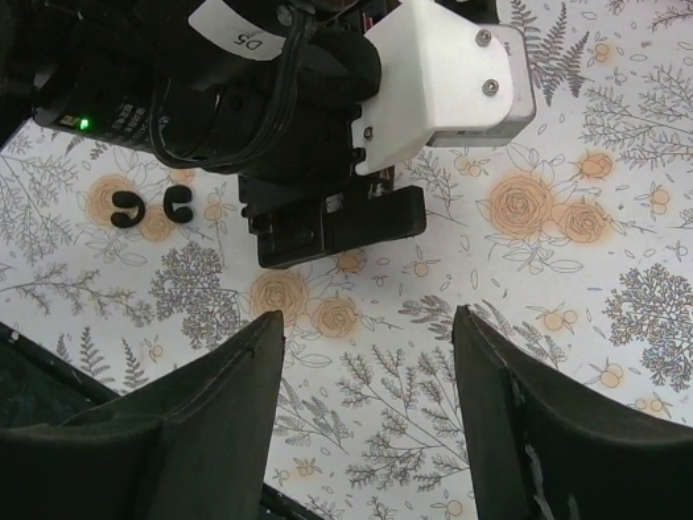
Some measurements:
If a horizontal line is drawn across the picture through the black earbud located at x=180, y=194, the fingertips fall below it.
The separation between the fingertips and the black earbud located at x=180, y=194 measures 25.8 cm.
